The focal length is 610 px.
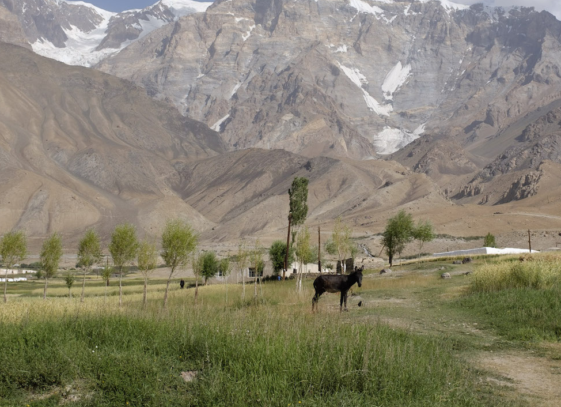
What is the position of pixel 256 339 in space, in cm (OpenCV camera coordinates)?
(-45, 252, 1147)

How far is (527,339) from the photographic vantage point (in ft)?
52.2

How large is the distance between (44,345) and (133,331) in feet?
5.38

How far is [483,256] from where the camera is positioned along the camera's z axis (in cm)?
5184

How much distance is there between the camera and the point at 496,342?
1557 cm

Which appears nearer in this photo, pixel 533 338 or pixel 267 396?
pixel 267 396

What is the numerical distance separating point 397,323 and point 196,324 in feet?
24.2

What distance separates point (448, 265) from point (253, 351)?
3765 cm

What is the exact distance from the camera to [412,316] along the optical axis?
65.6ft

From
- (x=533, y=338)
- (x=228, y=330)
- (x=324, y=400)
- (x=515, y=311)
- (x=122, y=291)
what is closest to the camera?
(x=324, y=400)

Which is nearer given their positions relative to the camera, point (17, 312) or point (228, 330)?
point (228, 330)

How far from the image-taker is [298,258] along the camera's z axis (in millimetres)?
58969

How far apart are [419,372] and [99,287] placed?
62.0 m

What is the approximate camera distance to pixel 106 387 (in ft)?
33.6

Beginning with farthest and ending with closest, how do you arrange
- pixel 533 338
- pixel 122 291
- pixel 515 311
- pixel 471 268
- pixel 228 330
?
pixel 122 291 → pixel 471 268 → pixel 515 311 → pixel 533 338 → pixel 228 330

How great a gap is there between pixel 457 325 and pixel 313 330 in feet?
25.7

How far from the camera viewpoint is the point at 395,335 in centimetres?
1350

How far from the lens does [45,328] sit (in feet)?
42.7

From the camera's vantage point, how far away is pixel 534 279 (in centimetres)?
2376

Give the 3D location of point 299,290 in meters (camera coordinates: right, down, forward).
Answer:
(1.03, 4.53, 32.00)

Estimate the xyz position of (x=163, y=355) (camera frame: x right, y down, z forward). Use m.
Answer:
(-2.10, 2.74, 11.27)

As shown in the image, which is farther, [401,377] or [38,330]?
[38,330]

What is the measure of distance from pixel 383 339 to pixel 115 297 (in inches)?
1122
